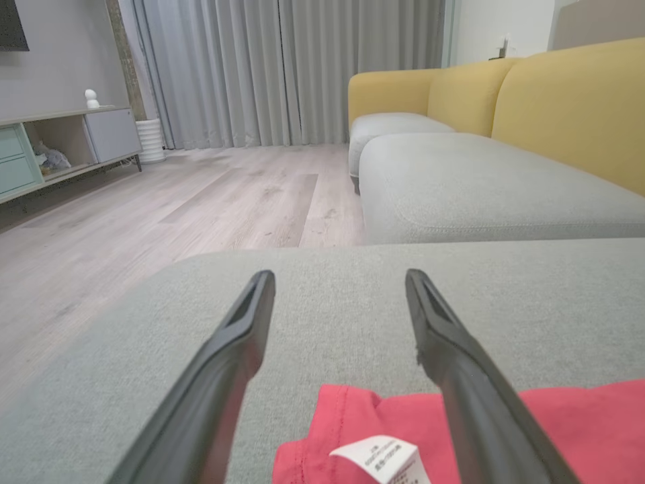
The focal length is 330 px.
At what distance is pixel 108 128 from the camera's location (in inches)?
90.97

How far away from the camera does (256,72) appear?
132.61 inches

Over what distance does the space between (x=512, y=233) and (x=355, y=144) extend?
4.453ft

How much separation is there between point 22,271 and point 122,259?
1.188 feet

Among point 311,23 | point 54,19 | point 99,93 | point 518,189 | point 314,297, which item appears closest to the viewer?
point 314,297

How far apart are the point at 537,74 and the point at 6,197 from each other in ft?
7.826

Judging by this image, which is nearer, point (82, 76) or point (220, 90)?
point (82, 76)

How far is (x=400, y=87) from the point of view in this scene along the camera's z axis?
8.642ft

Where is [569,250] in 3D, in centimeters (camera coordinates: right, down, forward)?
(29.6, 1.0, 37.4)

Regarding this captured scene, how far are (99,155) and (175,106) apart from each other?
1531 millimetres

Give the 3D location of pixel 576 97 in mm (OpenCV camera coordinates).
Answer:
(747, -430, 926)

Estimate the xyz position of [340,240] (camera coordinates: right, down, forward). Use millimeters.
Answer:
(72, -4, 1323)

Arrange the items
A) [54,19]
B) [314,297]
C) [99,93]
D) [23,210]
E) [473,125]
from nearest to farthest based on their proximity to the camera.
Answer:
[314,297], [473,125], [23,210], [54,19], [99,93]

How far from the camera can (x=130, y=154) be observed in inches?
100.06

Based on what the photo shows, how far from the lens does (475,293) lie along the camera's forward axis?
0.981 feet

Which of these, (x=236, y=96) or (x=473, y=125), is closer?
(x=473, y=125)

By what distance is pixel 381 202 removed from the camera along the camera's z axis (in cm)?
80.1

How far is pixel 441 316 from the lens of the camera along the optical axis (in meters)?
0.082

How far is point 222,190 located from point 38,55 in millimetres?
1503

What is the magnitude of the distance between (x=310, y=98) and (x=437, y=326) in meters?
3.699

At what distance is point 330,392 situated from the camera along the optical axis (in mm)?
196

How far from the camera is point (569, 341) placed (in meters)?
0.231

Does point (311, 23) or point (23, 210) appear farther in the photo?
point (311, 23)
